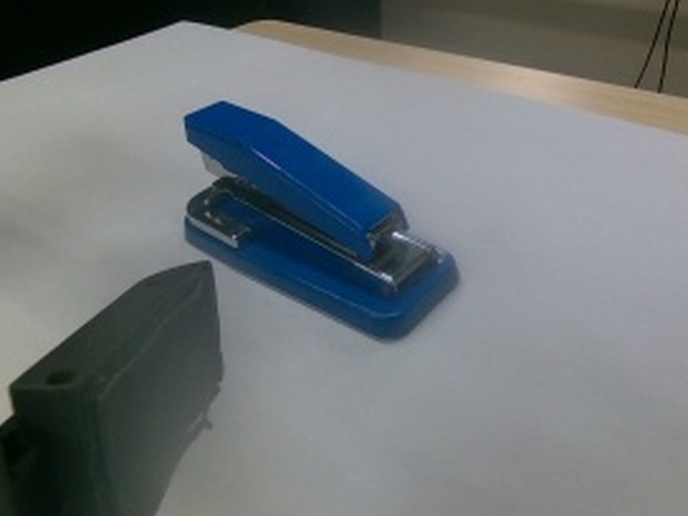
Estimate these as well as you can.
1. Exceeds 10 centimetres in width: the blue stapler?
no
